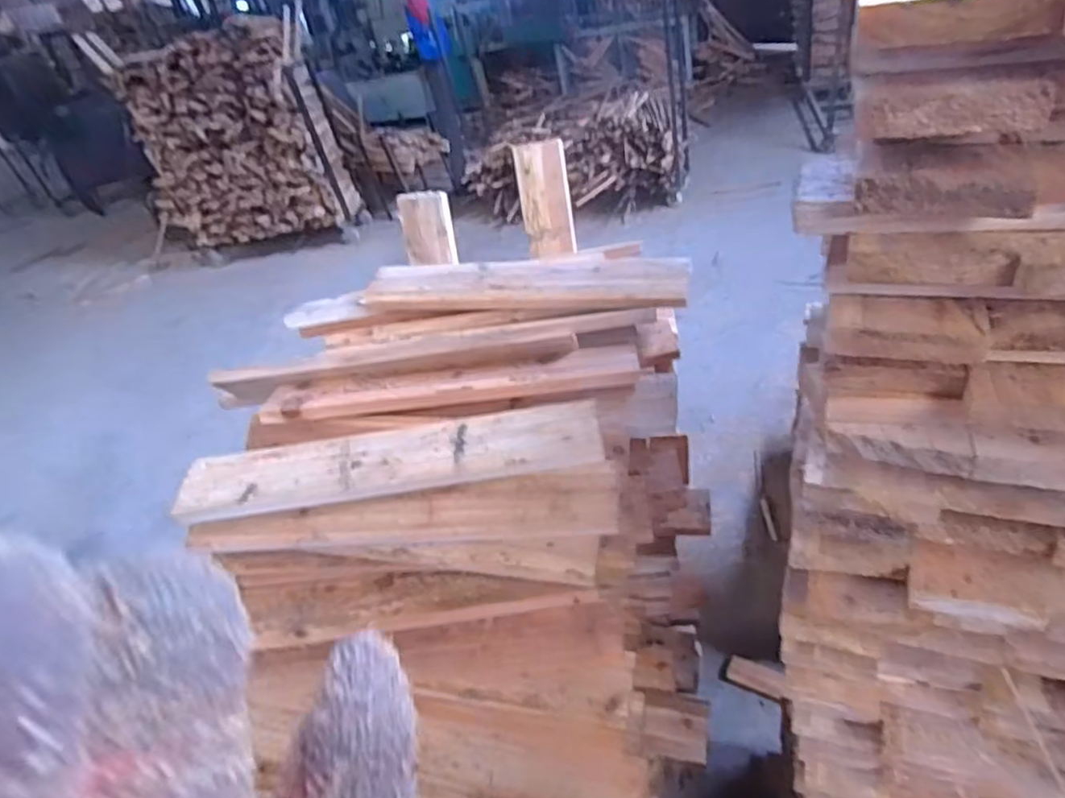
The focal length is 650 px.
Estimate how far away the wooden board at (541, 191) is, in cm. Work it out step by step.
Edge pixels: (536, 141), (554, 257)
Actual span ≈ 20.4 cm
Apparent span = √((554 − 536)² + (257 − 141)²) = 117 px
Distance = focal length × actual span ÷ apparent span = 650 × 20.4 ÷ 117 = 113.3 cm
